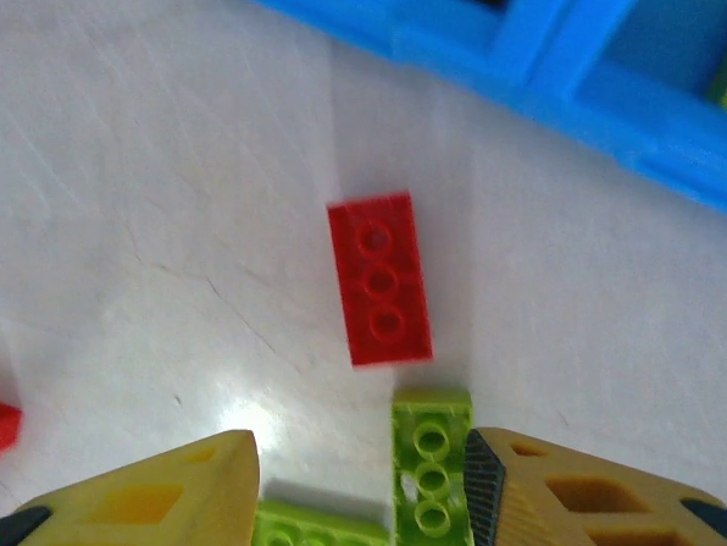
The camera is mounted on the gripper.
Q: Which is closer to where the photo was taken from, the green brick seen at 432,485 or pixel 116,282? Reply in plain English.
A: For the green brick seen at 432,485 versus pixel 116,282, closer to the camera is the green brick seen at 432,485.
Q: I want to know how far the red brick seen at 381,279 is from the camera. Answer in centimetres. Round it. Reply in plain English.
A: The z-distance from the camera to the red brick seen at 381,279 is 18 cm.
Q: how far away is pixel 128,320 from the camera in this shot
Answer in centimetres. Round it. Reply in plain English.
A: From where the picture was taken, pixel 128,320 is about 22 cm away.
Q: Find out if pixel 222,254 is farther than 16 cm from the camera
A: yes
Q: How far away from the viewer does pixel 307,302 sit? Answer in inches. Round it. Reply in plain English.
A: The estimated depth of pixel 307,302 from the camera is 8 in.
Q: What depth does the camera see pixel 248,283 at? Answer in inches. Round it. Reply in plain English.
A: Pixel 248,283 lies at roughly 8 in from the camera.
